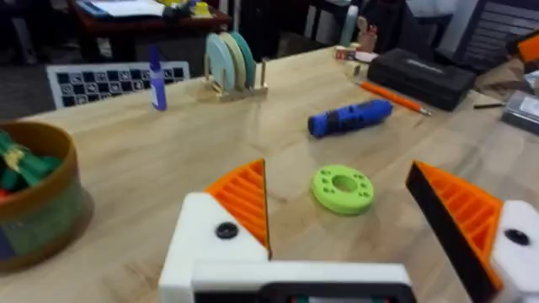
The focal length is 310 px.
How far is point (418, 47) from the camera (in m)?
1.412
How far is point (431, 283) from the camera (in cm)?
35.9
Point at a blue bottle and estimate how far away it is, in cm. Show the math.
Pixel: (156, 71)
Opposite edges: (153, 45), (160, 110)
Size in pixels = sqrt((160 - 153)**2 + (110 - 45)**2) = 65 px
Physical size ~ 11.9 cm
Distance = focal length * physical size / size in pixels = 310 * 11.9 / 65 = 56.8 cm
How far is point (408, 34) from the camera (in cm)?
141.4
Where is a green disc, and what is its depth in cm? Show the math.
Pixel: (343, 190)
Opposite edges: (312, 180), (371, 199)
Size in pixels = sqrt((371 - 312)**2 + (199 - 180)**2) = 62 px
Physical size ~ 8.6 cm
Distance = focal length * physical size / size in pixels = 310 * 8.6 / 62 = 43.0 cm
